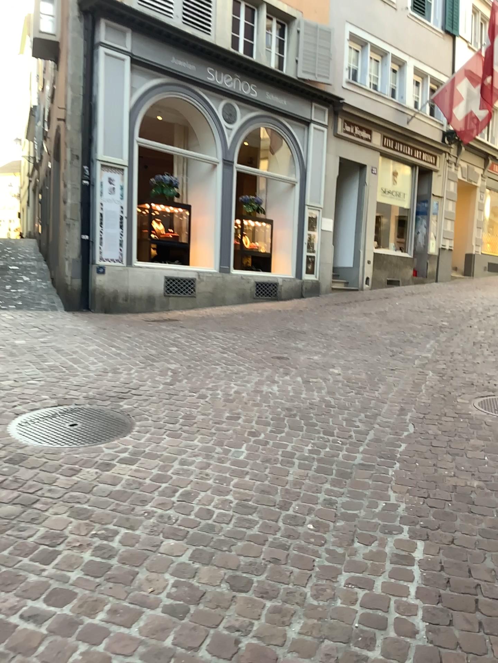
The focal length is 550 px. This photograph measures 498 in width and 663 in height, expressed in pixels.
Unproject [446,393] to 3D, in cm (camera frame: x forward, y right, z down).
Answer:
(450, 161, 56)

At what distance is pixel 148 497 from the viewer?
2.55 m

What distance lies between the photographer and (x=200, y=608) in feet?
6.04

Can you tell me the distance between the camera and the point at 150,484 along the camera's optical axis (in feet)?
8.80

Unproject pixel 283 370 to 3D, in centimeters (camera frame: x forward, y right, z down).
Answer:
(497, 31, 41)

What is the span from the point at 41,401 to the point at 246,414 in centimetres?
138

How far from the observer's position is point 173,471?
2.84 meters

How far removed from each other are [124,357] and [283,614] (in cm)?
338

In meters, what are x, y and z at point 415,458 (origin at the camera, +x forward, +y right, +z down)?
(3.18, 0.96, 0.77)

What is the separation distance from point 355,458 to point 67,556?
1.72m

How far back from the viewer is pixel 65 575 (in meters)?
1.96

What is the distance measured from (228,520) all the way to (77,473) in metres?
0.82

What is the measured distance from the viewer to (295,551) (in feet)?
7.28

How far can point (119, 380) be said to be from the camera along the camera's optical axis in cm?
429

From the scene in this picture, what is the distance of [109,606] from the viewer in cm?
182

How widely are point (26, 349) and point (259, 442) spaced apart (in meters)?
2.61

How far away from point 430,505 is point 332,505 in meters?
0.47

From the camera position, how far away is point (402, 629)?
5.91ft
